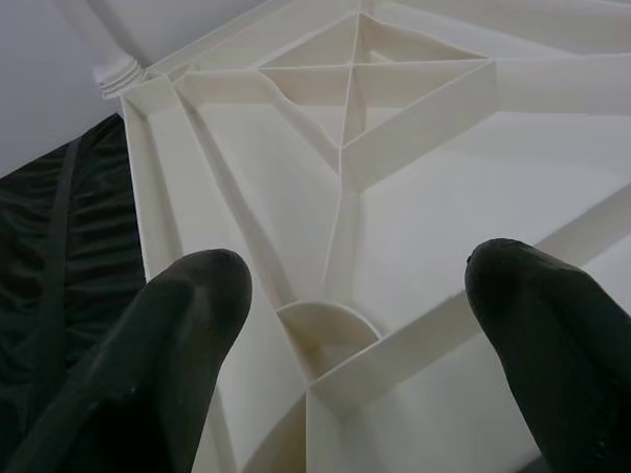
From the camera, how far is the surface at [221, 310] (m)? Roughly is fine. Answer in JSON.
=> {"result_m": 0.09}
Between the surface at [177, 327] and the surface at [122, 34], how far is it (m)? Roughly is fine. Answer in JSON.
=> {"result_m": 0.45}
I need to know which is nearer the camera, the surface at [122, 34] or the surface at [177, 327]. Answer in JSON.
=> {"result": "surface at [177, 327]"}
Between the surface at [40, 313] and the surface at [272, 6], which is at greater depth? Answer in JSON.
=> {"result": "surface at [272, 6]"}
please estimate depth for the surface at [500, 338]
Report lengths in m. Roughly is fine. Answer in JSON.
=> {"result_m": 0.09}
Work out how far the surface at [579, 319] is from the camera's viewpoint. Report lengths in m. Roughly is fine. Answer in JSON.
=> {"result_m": 0.06}
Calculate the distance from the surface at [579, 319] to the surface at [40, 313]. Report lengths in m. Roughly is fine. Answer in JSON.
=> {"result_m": 0.37}
